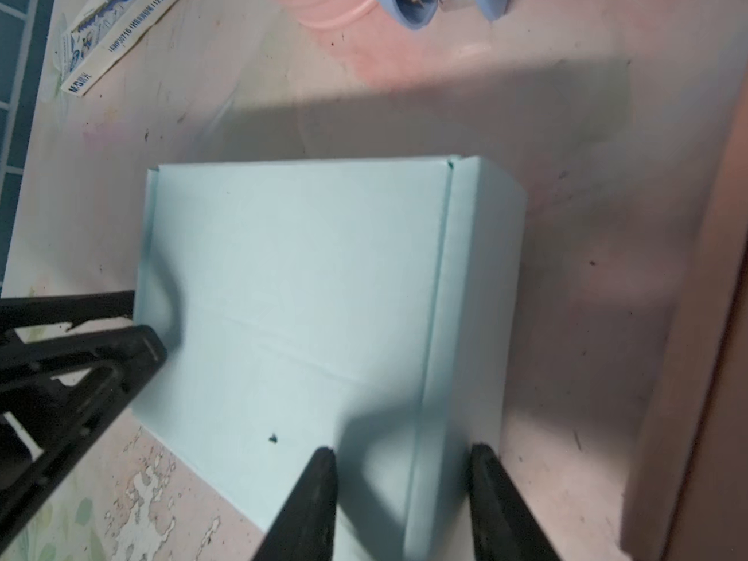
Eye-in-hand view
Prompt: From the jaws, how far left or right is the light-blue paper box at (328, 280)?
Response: Roughly 0.7in to the left for the light-blue paper box at (328, 280).

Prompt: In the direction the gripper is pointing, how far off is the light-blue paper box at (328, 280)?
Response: Roughly 1.2in ahead of the tips.

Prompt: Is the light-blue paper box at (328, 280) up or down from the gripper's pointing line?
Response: In the gripper frame, pointing straight at the light-blue paper box at (328, 280) requires the gripper to move up.

